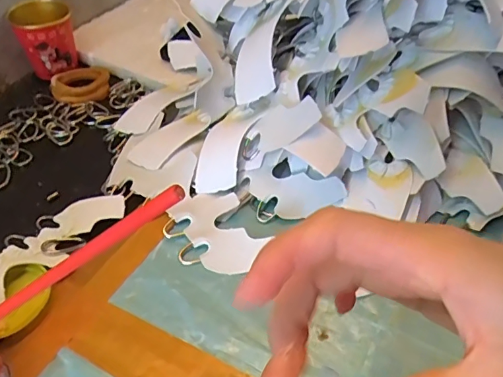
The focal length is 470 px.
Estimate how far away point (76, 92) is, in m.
0.534
